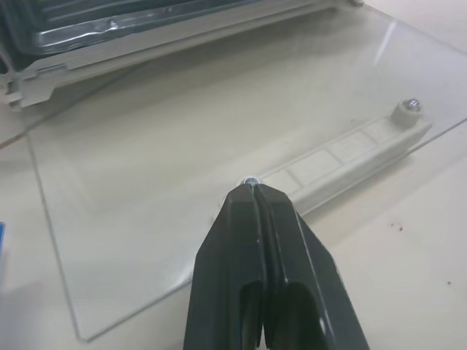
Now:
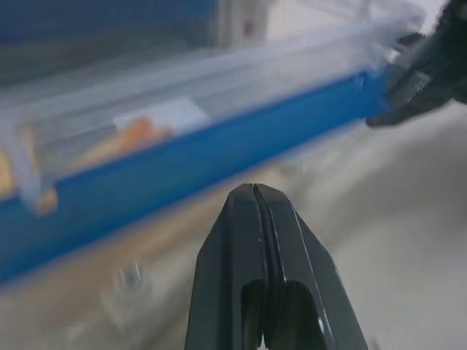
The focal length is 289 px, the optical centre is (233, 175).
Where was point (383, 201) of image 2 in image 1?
out of view
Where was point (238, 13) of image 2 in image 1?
out of view
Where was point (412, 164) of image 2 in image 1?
out of view
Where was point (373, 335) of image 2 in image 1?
out of view
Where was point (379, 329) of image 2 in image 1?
out of view
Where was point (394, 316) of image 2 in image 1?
out of view
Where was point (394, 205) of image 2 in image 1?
out of view
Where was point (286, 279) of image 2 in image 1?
on the gripper
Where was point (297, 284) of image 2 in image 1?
on the gripper
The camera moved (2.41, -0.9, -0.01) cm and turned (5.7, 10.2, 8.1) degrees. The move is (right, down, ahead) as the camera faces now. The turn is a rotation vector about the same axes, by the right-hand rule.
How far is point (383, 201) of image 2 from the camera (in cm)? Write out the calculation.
In image 1: out of view, so can't triangulate
Depth ≈ 17.0 cm
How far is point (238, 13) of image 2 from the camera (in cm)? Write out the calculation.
In image 1: out of view, so can't triangulate
Depth ≈ 25.2 cm
